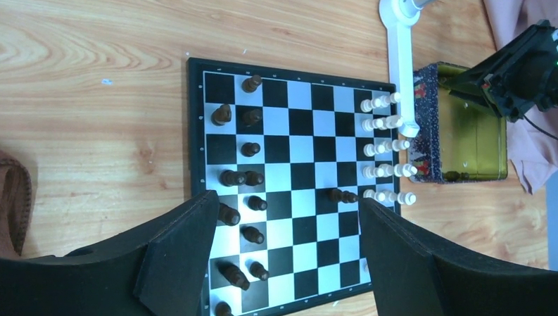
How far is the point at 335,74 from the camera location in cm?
40.3

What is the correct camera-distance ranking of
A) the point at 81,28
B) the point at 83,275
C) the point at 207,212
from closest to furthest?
the point at 83,275
the point at 207,212
the point at 81,28

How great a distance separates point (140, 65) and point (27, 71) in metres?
0.089

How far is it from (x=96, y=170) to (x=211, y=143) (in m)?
0.107

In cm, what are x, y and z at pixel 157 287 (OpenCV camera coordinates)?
(-3.3, 3.5, 8.3)

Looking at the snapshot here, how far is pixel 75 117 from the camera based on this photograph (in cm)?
27.8

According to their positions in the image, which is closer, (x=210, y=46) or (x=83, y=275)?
(x=83, y=275)

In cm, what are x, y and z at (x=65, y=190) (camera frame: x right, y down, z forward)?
(-18.9, 2.9, 27.2)

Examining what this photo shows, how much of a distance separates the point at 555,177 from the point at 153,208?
0.843 meters

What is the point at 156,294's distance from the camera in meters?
0.083

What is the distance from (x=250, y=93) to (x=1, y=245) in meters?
0.245

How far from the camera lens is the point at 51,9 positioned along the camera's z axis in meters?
0.274

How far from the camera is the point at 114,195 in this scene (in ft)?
0.945

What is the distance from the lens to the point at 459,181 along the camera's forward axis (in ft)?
1.445

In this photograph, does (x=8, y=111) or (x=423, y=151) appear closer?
(x=8, y=111)

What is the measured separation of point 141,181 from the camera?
0.978 feet

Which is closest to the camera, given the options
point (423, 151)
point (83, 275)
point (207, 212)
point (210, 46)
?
point (83, 275)

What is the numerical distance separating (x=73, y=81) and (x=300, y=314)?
1.137 feet

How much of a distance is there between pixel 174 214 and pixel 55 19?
272 mm

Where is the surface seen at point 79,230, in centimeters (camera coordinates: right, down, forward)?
(-17.9, 6.5, 27.5)

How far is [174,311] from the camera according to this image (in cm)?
9.6

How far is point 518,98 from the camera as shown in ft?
1.175

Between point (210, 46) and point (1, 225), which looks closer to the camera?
point (1, 225)
